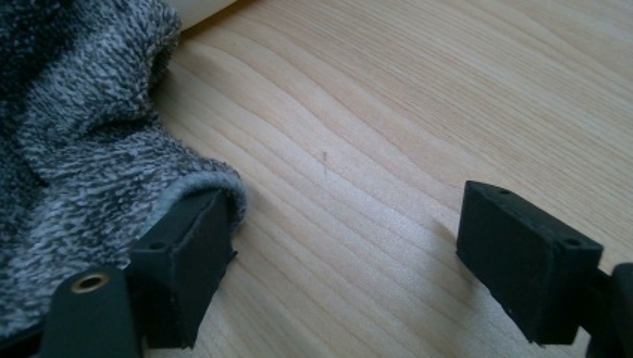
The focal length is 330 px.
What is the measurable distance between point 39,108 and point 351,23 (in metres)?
0.135

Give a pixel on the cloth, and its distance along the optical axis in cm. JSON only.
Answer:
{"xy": [75, 149], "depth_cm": 9.4}

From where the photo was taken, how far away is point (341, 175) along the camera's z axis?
0.423ft

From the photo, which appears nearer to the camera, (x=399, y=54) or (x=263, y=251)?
(x=263, y=251)

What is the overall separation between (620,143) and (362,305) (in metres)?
0.125

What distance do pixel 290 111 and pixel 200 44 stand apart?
2.46 inches

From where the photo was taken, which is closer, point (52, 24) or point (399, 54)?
point (52, 24)

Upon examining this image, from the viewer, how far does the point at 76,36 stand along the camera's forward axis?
96 mm

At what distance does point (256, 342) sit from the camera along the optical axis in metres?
0.105

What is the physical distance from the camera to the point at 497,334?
10.4 centimetres

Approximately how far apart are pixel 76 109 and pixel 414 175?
0.378ft

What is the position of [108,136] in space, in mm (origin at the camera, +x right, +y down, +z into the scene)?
(-63, -13, 98)

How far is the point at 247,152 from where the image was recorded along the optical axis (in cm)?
13.4

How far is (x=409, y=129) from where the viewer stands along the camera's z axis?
0.451 ft

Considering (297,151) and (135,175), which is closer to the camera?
(135,175)

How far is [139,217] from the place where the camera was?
3.44 inches

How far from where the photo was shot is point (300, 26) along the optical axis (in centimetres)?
16.3

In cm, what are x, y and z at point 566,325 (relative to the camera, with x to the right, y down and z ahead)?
(5.1, 3.0, 6.5)
